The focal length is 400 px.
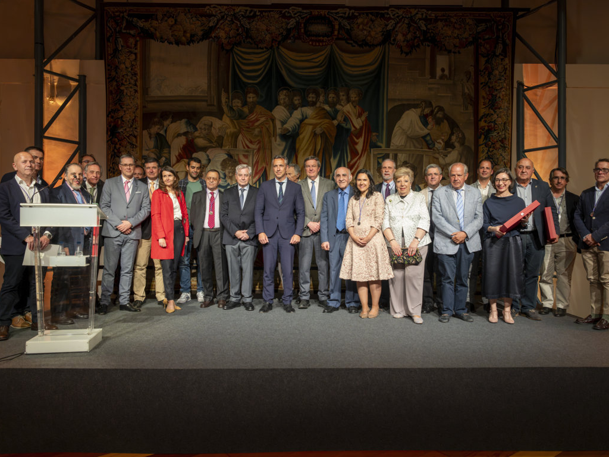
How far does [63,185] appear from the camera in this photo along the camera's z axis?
13.9 ft

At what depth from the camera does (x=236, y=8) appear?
610 cm

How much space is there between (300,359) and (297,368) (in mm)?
200

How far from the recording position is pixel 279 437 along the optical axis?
2.65 meters

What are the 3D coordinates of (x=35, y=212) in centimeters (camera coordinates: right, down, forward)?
(-204, -12, 305)

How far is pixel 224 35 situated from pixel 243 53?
371 mm

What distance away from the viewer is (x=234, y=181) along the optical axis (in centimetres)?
631

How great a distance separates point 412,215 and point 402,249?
378 mm

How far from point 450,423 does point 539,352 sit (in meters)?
1.03

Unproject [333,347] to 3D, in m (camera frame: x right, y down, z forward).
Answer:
(0.24, 0.96, 3.21)

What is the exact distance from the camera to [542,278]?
4.87 meters

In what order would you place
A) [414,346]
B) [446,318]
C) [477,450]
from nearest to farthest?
[477,450] < [414,346] < [446,318]

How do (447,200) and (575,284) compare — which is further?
(575,284)

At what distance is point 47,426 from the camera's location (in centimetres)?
265

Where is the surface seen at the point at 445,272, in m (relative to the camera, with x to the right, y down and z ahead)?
(1.51, 0.47, 4.22)

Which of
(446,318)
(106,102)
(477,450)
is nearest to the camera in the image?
(477,450)

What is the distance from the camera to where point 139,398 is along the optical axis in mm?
2657

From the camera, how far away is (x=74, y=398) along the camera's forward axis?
265 centimetres

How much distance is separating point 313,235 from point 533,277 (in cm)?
258

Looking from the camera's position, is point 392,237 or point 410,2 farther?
point 410,2

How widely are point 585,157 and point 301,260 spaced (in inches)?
193

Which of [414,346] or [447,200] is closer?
[414,346]

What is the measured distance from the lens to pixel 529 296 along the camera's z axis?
4.48m
